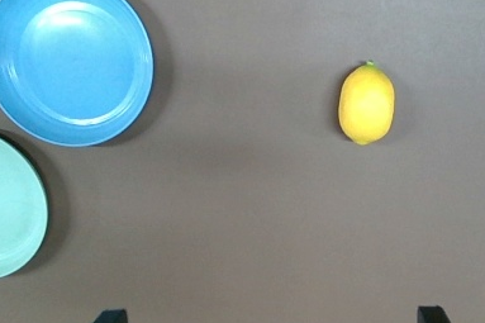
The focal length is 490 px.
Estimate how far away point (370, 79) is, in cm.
52.2
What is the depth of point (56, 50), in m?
0.568
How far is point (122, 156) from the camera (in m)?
0.602
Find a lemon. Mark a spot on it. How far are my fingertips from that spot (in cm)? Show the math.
Where the fingertips would meet: pixel (274, 314), depth ≈ 16.4 cm
Lemon: pixel (367, 93), depth ≈ 51.5 cm
Forward = object depth - fingertip depth = 51.5 - 16.4 = 35.1 cm
Right of the fingertips ≈ 7.5 cm
Down from the fingertips ≈ -10.5 cm
Total distance = sqrt(forward^2 + right^2 + down^2) = sqrt(35.1^2 + 7.5^2 + (-10.5)^2) = 37.4 cm
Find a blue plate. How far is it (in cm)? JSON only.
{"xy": [66, 51], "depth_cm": 56.8}
